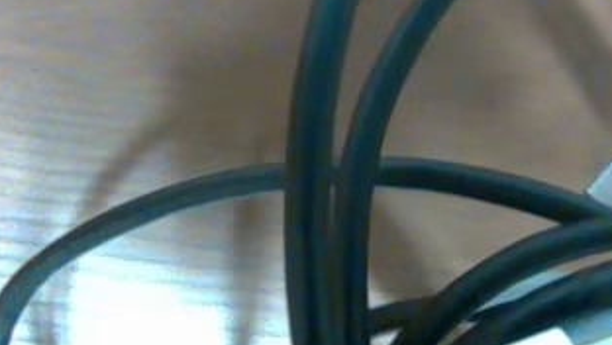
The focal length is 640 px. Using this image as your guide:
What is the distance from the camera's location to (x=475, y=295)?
89 mm

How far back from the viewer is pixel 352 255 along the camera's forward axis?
3.38 inches

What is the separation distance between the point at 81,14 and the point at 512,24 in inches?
4.12

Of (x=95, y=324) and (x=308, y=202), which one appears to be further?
(x=95, y=324)

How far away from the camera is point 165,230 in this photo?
0.501 ft

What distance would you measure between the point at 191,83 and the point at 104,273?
0.05m

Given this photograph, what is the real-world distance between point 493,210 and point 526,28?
0.158ft

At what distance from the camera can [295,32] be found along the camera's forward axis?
15.4cm

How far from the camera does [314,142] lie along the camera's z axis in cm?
8.3

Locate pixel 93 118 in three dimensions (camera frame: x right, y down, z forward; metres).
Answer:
(-0.048, -0.012, 0.150)

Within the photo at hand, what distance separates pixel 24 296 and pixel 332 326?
96 mm

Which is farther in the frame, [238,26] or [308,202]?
[238,26]

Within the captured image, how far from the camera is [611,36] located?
16.4cm

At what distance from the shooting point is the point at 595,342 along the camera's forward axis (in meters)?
0.08

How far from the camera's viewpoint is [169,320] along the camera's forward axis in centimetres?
15.4

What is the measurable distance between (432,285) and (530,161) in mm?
42

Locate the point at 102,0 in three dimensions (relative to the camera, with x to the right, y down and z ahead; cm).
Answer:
(-4.6, -3.9, 14.8)

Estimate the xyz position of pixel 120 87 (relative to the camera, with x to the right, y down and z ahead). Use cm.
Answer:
(-4.2, -2.0, 15.0)

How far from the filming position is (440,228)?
161 mm
